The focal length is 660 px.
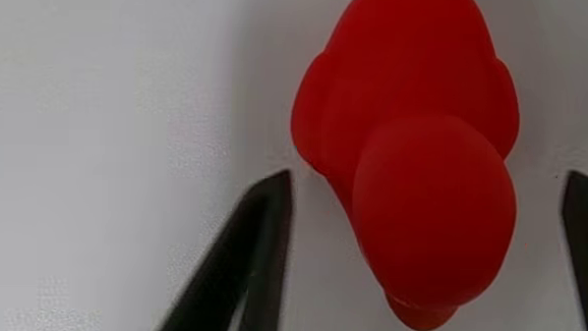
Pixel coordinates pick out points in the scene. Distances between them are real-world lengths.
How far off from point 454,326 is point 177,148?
0.082m

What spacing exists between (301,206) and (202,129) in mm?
30

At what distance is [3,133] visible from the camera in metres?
0.163

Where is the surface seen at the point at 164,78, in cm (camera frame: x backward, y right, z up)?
(-16.1, -3.0, 2.0)

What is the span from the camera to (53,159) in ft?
0.535

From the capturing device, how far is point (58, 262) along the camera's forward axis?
0.165 metres

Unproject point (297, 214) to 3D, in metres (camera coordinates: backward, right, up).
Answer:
(-0.160, 0.001, -0.012)

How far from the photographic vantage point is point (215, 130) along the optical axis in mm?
161

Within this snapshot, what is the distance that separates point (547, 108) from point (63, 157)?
0.117 m

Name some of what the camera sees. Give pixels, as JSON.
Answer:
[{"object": "duck", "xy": [414, 148]}]

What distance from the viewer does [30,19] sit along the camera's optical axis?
160mm

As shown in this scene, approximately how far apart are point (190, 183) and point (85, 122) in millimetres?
28

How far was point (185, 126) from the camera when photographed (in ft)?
0.529

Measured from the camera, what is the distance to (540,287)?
161mm

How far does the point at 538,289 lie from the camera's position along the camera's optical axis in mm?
161
